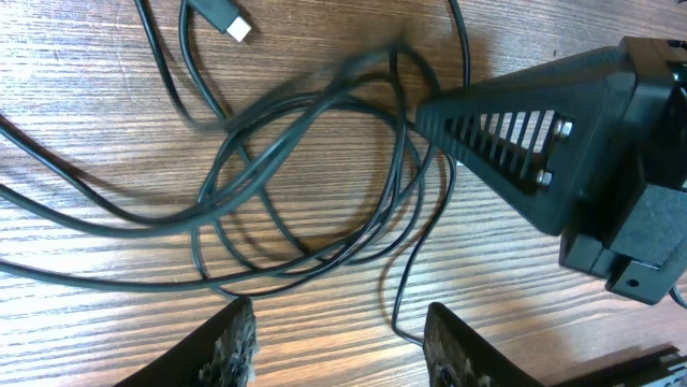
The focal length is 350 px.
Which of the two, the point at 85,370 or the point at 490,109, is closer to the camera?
the point at 490,109

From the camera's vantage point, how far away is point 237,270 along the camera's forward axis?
185 mm

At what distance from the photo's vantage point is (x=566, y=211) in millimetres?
133

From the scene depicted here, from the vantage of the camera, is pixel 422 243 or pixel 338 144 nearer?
pixel 338 144

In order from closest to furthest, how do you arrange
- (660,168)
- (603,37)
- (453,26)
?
(660,168)
(453,26)
(603,37)

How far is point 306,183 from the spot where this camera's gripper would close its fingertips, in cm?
9.5

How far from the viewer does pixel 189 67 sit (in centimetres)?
14.2

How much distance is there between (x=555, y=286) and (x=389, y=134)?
8.39 inches

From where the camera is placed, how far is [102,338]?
17.4 cm

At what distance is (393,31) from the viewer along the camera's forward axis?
16.6 centimetres

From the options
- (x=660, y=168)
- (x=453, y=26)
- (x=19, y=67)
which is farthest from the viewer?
(x=453, y=26)

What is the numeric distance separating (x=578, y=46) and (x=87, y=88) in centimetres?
25.5

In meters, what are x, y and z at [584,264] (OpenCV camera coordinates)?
(0.086, 0.025, 0.124)

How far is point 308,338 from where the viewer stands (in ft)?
0.720

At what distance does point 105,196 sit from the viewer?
15.1 cm

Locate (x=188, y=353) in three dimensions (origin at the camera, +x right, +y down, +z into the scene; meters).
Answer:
(-0.028, 0.029, 0.063)

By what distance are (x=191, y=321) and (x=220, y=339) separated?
0.137m

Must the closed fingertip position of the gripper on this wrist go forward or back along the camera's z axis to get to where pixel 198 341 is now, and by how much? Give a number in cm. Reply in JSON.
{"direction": "back", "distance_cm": 2.8}

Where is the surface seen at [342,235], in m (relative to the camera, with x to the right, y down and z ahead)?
(-0.001, 0.024, 0.200)

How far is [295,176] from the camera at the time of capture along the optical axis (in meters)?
0.177

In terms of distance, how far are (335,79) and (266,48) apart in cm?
3.4

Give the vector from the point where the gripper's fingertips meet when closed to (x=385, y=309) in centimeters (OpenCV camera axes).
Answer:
(2.9, 4.3, 13.7)

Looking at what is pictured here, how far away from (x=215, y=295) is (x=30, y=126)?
109 millimetres

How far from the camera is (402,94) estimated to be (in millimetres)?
178

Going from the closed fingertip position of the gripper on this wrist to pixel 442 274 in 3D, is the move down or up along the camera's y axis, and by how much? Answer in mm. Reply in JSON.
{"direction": "down", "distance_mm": 21}
